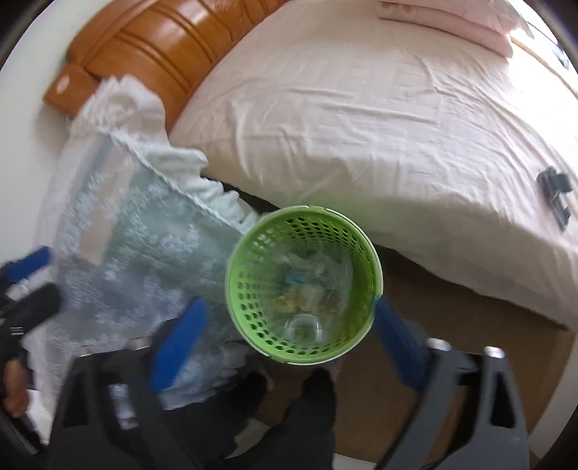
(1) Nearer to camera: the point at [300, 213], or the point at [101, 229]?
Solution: The point at [101, 229].
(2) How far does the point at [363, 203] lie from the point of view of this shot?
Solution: ~0.397 m.
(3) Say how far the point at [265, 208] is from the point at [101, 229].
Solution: ~0.391 m.
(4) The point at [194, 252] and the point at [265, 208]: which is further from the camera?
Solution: The point at [265, 208].
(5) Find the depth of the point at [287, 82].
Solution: ~0.515 m.
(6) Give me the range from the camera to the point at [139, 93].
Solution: ~0.202 m.
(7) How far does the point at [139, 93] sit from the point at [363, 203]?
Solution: ~0.414 m.
